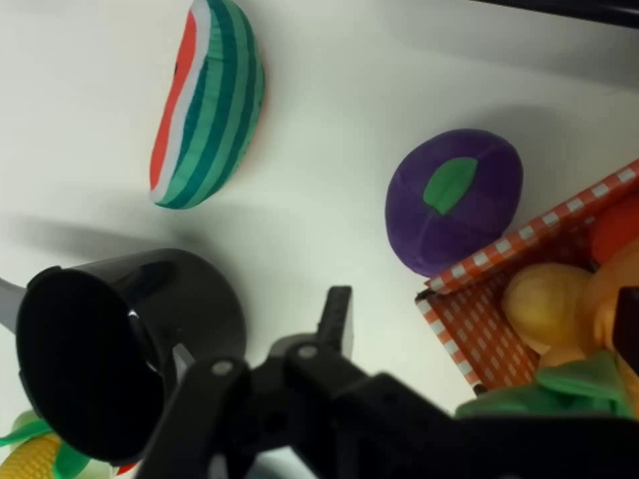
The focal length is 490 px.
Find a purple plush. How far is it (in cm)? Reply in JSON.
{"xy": [452, 199], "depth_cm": 23.6}
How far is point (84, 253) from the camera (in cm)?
36.0
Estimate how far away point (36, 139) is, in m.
0.352
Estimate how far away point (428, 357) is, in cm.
31.9
